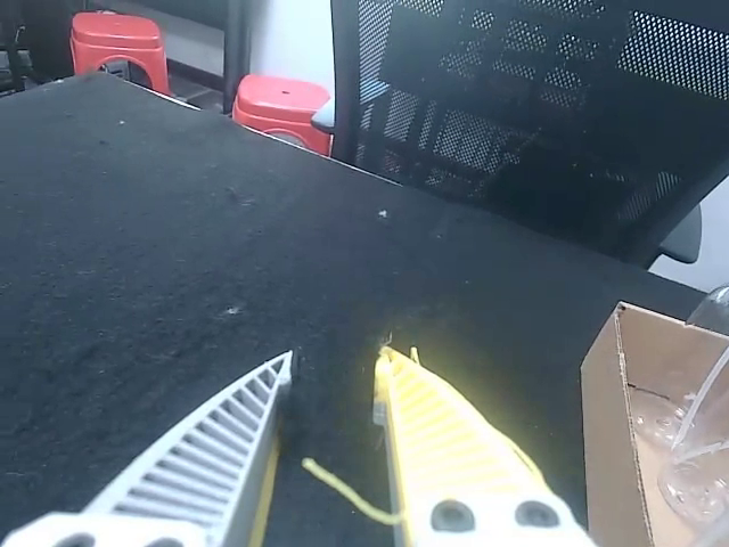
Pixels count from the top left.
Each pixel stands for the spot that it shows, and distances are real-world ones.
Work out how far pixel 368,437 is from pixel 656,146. It comes to 470 mm.
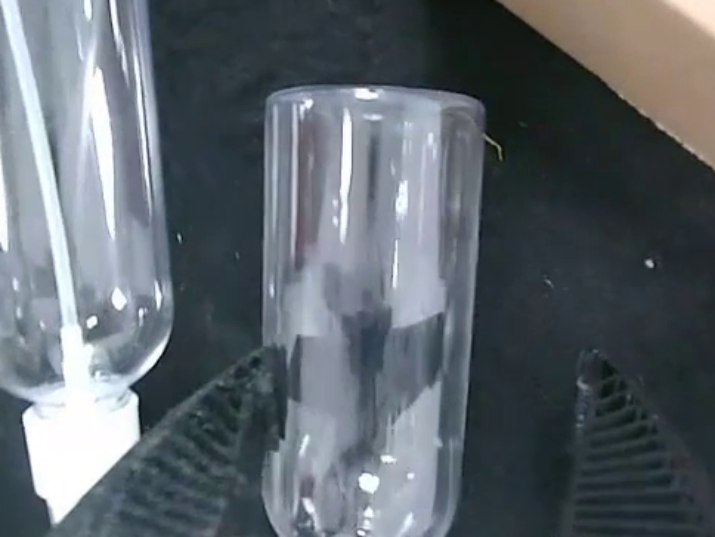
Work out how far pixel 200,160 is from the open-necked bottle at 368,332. It comes to 67 mm.
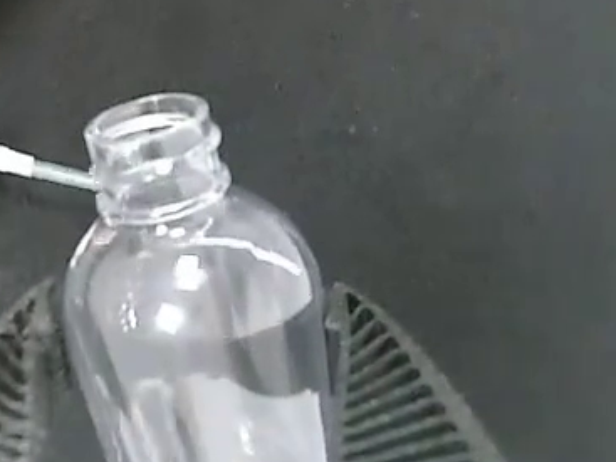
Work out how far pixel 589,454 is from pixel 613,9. It comes to 183 mm.
